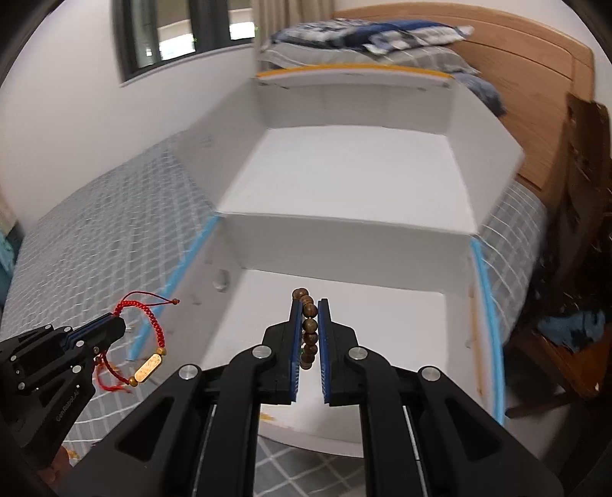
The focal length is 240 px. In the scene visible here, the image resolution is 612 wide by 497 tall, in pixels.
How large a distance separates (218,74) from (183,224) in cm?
87.5

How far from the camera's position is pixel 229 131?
0.30m

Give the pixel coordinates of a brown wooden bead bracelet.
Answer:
(309,329)

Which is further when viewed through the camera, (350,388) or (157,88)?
(157,88)

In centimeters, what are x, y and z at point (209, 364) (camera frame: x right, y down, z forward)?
(-14.1, 15.7, 27.0)

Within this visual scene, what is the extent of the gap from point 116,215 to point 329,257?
76.0 centimetres

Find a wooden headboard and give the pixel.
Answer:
(536, 77)

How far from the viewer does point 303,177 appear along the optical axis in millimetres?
312

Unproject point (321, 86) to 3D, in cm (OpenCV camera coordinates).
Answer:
(1.3, -27.2, 32.6)

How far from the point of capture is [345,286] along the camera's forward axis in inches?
13.48

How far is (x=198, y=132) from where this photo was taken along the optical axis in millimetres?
246

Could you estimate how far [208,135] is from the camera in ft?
0.87

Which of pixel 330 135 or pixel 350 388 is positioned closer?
pixel 350 388

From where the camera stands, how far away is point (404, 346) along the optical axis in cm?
26.7

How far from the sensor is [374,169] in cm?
30.4

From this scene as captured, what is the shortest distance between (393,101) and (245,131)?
0.25m

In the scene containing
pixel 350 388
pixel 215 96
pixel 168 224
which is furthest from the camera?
pixel 215 96

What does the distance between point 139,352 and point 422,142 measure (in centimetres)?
47.9

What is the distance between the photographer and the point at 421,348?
0.26 metres
